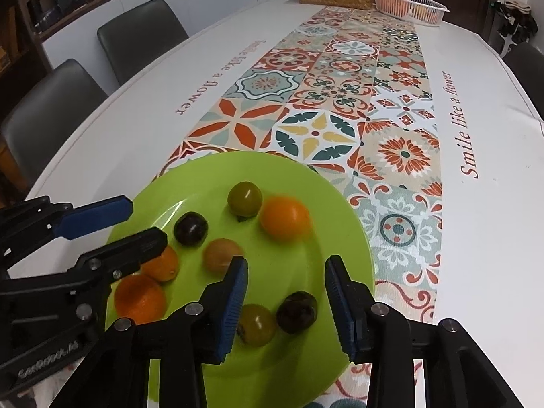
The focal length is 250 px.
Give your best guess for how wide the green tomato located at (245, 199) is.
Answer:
roughly 2.8 centimeters
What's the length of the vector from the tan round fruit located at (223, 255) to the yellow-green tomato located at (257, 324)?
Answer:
roughly 5.5 centimeters
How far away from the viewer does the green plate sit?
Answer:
roughly 17.5 centimeters
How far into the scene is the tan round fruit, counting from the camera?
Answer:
roughly 16.5 centimeters
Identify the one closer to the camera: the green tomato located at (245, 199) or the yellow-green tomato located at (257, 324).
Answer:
the yellow-green tomato
